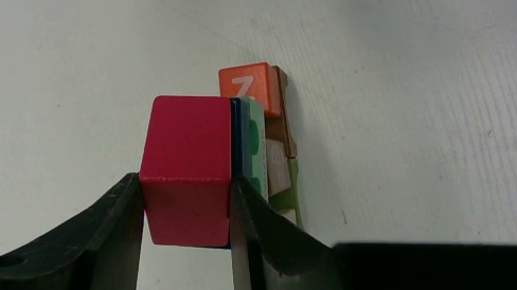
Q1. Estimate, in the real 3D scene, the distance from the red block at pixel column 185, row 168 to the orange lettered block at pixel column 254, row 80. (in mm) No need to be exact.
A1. 111

